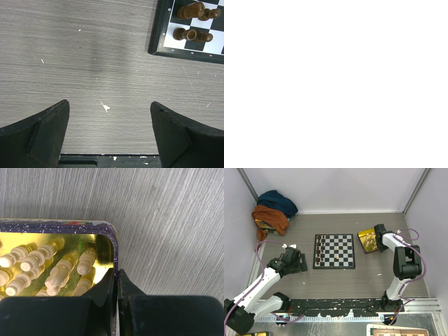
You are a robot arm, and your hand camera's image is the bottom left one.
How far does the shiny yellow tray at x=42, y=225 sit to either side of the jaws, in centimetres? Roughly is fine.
Left: 5 centimetres.
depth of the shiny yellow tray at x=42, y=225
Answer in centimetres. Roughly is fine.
About 11 centimetres.
